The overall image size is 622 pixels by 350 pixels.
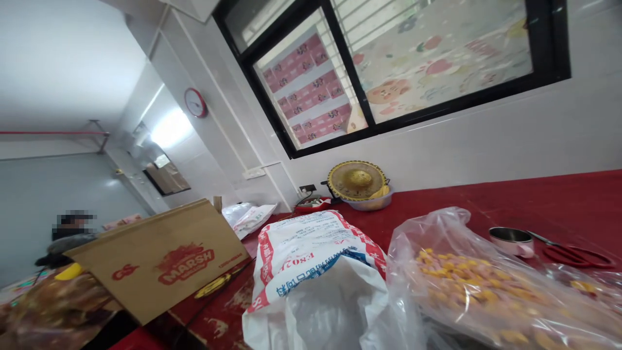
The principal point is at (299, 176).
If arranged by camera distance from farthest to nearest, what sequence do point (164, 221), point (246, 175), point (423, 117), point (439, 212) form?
point (246, 175) > point (423, 117) > point (164, 221) > point (439, 212)

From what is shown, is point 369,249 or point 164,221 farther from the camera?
point 164,221

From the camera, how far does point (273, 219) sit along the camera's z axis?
4.922 feet

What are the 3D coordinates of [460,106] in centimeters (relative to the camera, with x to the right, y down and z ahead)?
(89.7, -51.6, 84.2)

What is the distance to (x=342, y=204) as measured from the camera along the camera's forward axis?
119.8 centimetres

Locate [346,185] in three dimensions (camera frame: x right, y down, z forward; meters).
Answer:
(0.324, 0.087, 1.070)

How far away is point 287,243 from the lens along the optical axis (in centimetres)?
78.4

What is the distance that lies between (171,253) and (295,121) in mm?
1407

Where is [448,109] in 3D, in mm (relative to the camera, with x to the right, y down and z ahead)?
(851, -510, 868)

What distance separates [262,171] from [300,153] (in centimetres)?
42.1

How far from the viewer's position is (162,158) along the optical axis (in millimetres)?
5163

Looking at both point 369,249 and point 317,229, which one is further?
point 317,229

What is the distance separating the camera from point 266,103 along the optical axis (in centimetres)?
133.0

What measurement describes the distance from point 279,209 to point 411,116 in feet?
4.743

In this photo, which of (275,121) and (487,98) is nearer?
(487,98)

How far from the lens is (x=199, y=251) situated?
80.9 centimetres

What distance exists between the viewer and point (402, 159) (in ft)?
3.404

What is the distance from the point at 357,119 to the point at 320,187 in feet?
2.682

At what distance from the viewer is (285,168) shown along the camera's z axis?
5.032 feet

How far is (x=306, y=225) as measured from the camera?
0.822 meters

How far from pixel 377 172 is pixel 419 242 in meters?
0.698

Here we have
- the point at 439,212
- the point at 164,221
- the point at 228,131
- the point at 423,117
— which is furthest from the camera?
the point at 228,131

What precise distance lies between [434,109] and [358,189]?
2.519 ft
